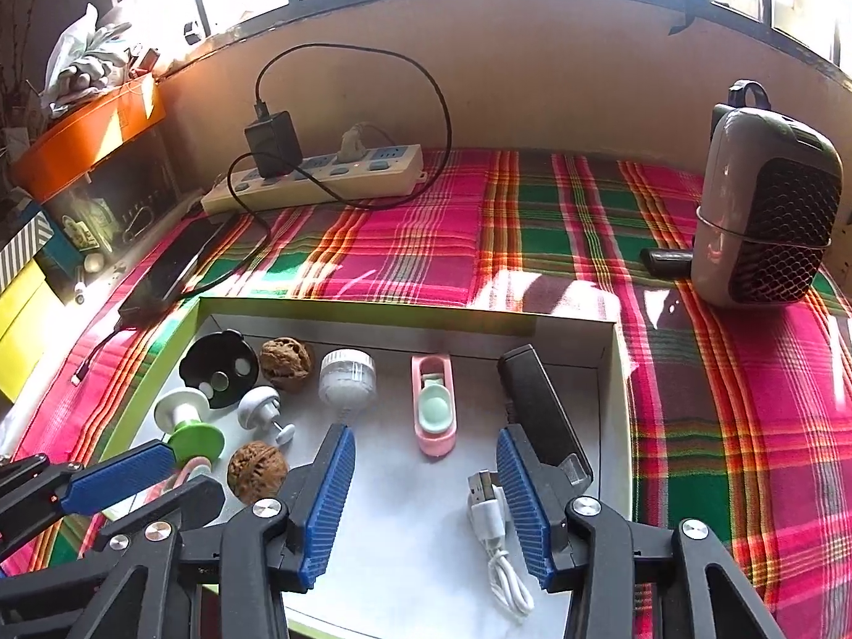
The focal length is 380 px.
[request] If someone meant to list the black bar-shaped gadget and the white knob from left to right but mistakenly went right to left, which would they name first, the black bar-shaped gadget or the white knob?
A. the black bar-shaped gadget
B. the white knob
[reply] A
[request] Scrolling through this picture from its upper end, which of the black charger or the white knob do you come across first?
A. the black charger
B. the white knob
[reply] A
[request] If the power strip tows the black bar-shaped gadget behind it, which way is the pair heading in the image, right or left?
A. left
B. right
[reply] A
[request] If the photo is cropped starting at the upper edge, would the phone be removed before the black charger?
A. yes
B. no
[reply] B
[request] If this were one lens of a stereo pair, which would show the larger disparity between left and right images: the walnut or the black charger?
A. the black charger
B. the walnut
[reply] B
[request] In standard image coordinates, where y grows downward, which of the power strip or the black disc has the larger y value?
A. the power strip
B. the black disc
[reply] B
